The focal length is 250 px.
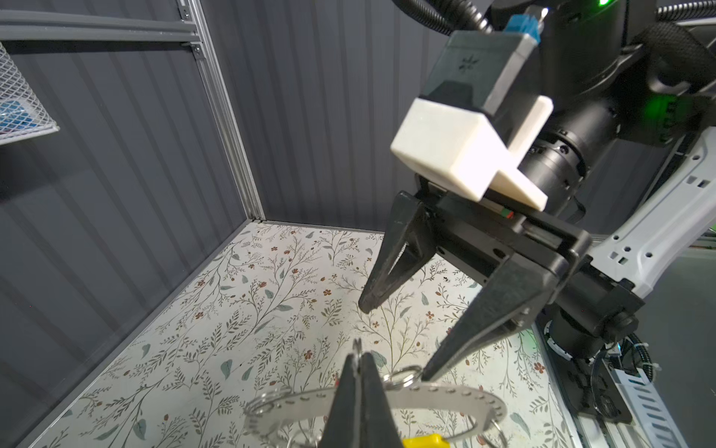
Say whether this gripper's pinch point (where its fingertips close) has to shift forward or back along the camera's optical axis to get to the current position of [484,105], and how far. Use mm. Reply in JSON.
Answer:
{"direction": "back", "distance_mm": 19}

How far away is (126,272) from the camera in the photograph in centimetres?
48.8

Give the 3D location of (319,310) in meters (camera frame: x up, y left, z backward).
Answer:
(-0.159, 0.076, -0.497)

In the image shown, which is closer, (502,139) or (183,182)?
(502,139)

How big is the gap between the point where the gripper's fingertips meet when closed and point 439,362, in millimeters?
57

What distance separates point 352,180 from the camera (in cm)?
69.4

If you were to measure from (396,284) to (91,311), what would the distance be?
56.6 centimetres

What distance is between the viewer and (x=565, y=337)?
14.83 inches

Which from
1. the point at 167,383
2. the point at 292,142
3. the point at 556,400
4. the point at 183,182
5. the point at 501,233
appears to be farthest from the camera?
the point at 292,142

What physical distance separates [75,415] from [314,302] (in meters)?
0.378

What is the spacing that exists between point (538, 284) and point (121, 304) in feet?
2.175

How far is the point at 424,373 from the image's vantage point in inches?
5.14

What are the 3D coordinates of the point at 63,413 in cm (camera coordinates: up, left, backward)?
(-26.6, 44.4, -37.7)

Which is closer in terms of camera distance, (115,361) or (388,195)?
(115,361)

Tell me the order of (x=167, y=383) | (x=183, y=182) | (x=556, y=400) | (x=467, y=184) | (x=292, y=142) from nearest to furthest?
(x=467, y=184) → (x=556, y=400) → (x=167, y=383) → (x=183, y=182) → (x=292, y=142)

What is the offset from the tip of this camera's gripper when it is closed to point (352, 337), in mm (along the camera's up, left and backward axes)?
(-137, 10, -352)

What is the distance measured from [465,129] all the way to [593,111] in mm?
152

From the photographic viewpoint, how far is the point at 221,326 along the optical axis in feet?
1.573

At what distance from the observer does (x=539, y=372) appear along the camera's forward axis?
38.0cm

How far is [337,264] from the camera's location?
1.953ft

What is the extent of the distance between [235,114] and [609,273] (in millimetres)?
811

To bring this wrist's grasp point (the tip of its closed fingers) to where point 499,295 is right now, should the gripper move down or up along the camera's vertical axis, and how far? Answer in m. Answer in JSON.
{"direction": "up", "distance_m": 0.018}

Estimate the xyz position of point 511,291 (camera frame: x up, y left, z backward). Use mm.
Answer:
(-30, -75, -122)

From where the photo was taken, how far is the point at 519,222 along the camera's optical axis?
134mm

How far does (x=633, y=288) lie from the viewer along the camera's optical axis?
0.969 feet

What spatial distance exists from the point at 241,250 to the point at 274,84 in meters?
0.399

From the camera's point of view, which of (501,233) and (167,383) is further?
(167,383)
